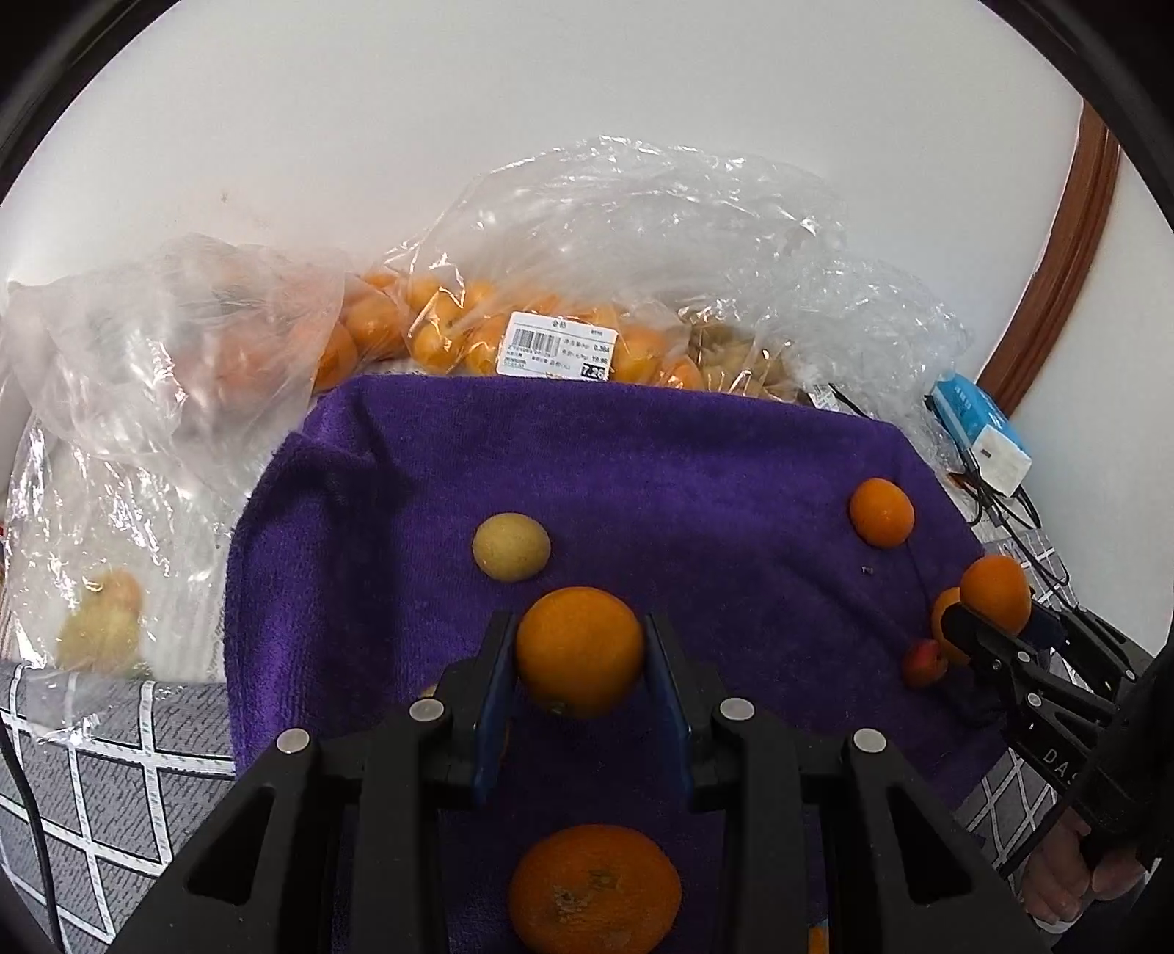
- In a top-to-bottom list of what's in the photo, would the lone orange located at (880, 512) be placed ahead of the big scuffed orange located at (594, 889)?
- yes
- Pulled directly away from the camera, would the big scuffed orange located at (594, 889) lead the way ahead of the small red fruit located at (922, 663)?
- no
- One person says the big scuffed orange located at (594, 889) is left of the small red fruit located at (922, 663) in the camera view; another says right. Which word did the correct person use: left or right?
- left
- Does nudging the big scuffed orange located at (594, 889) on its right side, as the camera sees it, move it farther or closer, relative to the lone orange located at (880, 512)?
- farther
